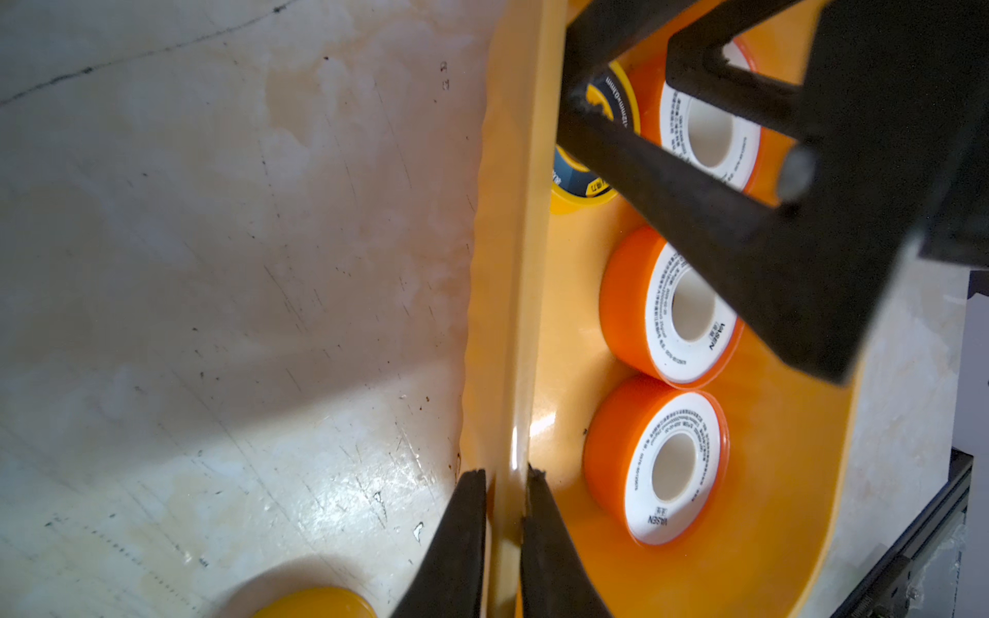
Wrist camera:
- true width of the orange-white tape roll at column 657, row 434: 7.1 centimeters
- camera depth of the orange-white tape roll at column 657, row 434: 15.1 centimeters
